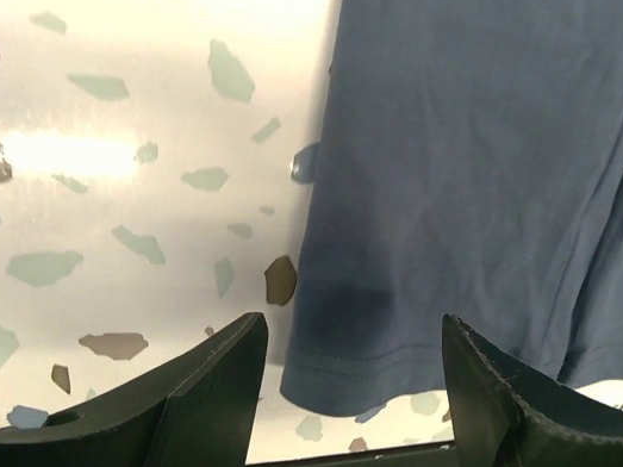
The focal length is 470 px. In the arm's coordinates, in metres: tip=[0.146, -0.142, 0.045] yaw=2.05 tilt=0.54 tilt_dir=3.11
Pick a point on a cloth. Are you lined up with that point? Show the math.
Cloth: at (478, 197)
Going straight down, the gripper lands at: (333, 282)
Gap right in the picture ≈ 0.059 m
Gap up in the picture ≈ 0.028 m
Picture right, in the arm's axes = (cos(yaw), sin(yaw)) = (cos(2.05), sin(2.05)) = (-0.461, 0.887)
Picture up, in the arm's axes = (-sin(yaw), cos(yaw)) = (-0.887, -0.461)
Move = gap right × picture right + gap up × picture up = 0.059 × (-0.461, 0.887) + 0.028 × (-0.887, -0.461) = (-0.052, 0.039) m
Goal = tip + move = (0.146, -0.142) + (-0.052, 0.039) = (0.094, -0.103) m
Distance to move = √((-0.052)² + 0.039²) = 0.065 m
Lined up (within 0.02 m)? 0.065 ≥ 0.02, so no
